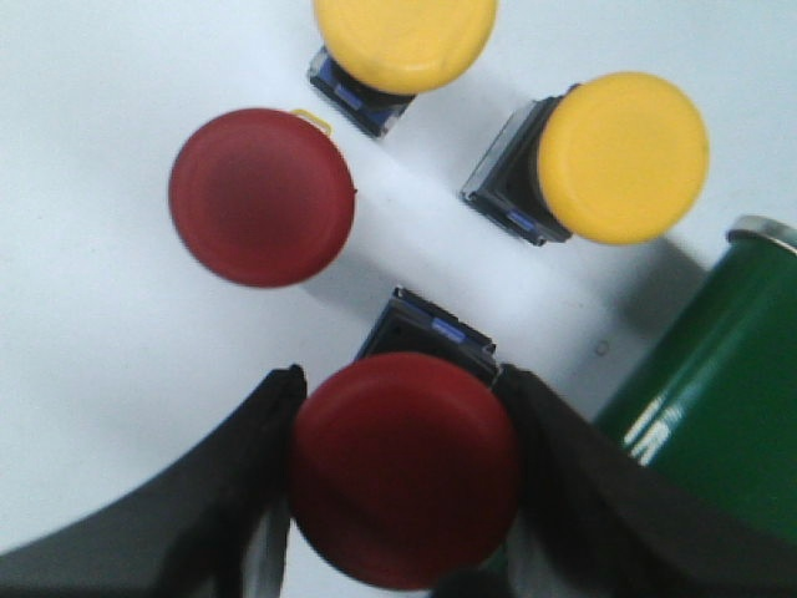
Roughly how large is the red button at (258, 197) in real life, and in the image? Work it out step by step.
True size ≈ 3.8 cm
Endpoints: (169, 197), (353, 197)
Size in pixels = 353 − 169 = 184 px
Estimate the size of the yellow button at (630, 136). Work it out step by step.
True size ≈ 3.8 cm
Endpoints: (593, 240), (652, 76)
Size in pixels = √((652 − 593)² + (240 − 76)²) = 174 px
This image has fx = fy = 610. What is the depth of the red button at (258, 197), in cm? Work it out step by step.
Depth = focal length × true size ÷ size in pixels = 610 × 3.8 ÷ 184 = 12.6 cm
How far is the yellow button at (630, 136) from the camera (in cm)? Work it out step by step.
Depth = focal length × true size ÷ size in pixels = 610 × 3.8 ÷ 174 = 13.3 cm
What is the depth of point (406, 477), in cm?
10.2
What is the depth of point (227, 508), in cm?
7.6
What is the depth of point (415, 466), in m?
0.10
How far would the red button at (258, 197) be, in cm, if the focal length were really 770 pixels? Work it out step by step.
Depth = focal length × true size ÷ size in pixels = 770 × 3.8 ÷ 184 = 15.9 cm
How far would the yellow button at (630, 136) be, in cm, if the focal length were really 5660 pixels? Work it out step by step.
Depth = focal length × true size ÷ size in pixels = 5660 × 3.8 ÷ 174 = 123.6 cm
